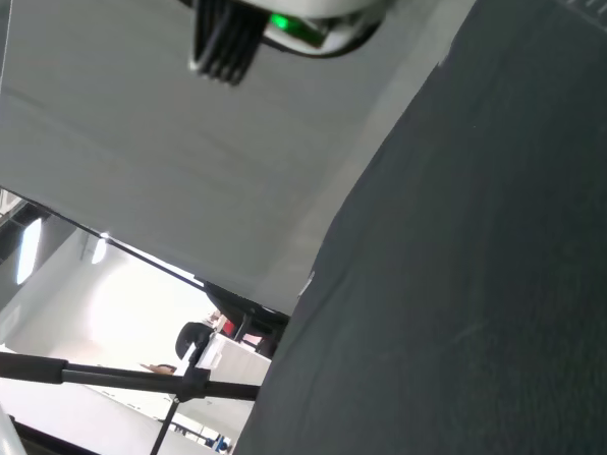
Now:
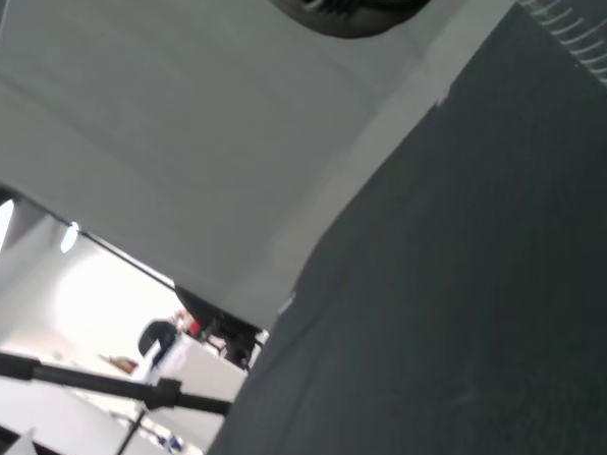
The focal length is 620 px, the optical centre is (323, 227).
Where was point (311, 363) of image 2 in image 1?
[328, 333]
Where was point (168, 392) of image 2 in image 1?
[197, 381]
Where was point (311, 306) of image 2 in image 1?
[327, 281]
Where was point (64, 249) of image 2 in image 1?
[95, 261]
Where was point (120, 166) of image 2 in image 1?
[136, 170]
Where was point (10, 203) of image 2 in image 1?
[39, 221]
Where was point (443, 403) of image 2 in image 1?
[448, 342]
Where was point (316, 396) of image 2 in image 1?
[333, 362]
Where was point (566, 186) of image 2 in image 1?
[559, 109]
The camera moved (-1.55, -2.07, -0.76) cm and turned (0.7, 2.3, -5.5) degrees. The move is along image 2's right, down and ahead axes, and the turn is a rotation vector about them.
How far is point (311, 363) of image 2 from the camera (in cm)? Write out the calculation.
Match in image 1: (328, 333)
Lens distortion: small
Without the rotation = (328, 333) rotated by (-0.7, -2.3, 5.5) degrees = (293, 340)
Parallax in y = 340 - 363 = -23 px
Pixels from centre = 340 - 227 = 113 px
Depth = (focal length × move down - pixels from centre × move ahead) / parallax = (620 × (-2.07) - 113 × (-0.76)) / (-23) = (-1283.4 - (-85.88)) / (-23) = -1197.52 / (-23) = 52.1 cm
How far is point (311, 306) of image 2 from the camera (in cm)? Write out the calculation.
Match in image 1: (327, 281)
Lens distortion: small
Without the rotation = (327, 281) rotated by (-0.7, -2.3, 5.5) degrees = (297, 288)
Parallax in y = 288 - 306 = -18 px
Pixels from centre = 288 - 227 = 61 px
Depth = (focal length × move down - pixels from centre × move ahead) / parallax = (620 × (-2.07) - 61 × (-0.76)) / (-18) = (-1283.4 - (-46.36)) / (-18) = -1237.04 / (-18) = 68.7 cm
